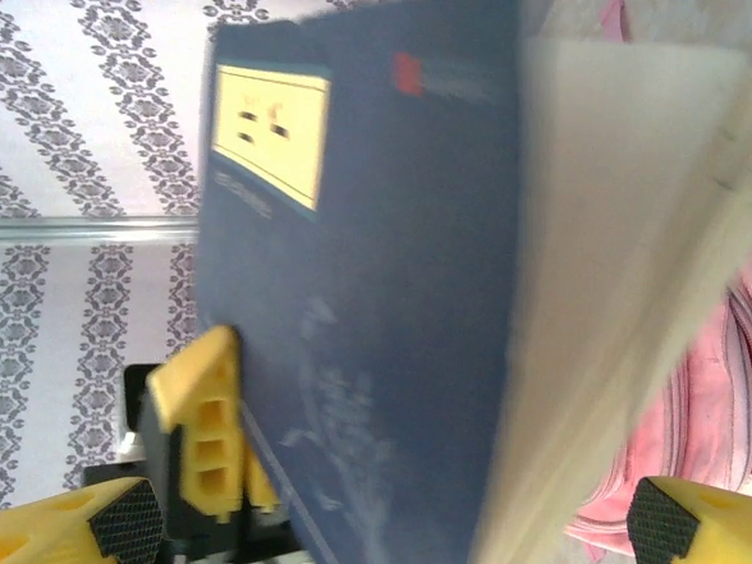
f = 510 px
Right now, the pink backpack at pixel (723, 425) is 24.0 cm from the gripper tips.
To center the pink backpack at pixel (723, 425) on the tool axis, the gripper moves 17.2 cm right and 9.3 cm down.
